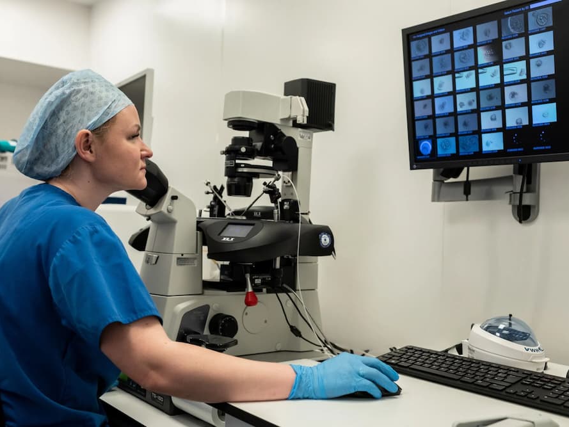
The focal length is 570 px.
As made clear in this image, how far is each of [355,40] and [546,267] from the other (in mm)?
1029

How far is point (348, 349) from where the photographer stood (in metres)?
1.90

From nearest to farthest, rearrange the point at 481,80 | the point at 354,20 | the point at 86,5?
the point at 481,80 → the point at 354,20 → the point at 86,5

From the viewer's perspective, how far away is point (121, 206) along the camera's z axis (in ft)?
7.94

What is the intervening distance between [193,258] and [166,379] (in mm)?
457

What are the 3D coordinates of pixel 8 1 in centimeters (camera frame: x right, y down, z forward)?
(-178, -136, 366)

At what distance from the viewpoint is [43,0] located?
3.81 meters

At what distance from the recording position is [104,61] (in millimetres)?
3804

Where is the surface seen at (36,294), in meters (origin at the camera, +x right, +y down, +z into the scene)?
(-0.41, 0.13, 0.95)

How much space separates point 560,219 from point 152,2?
2.73 metres

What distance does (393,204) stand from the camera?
1.84 m

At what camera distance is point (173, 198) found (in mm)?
1338

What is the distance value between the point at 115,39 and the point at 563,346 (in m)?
3.24

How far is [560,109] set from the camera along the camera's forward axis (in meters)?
1.26

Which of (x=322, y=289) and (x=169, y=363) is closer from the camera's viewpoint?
(x=169, y=363)

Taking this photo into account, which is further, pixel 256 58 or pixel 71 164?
pixel 256 58

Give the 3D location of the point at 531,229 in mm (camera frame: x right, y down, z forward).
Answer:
(644, 42, 1473)

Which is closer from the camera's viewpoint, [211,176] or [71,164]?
[71,164]

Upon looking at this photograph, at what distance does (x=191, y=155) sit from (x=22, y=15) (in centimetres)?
174

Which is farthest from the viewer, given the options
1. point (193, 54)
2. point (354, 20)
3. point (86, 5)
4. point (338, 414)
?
point (86, 5)

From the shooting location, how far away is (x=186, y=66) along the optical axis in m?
2.99

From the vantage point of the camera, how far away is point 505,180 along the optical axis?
1.49 m

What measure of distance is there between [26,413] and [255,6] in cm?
208
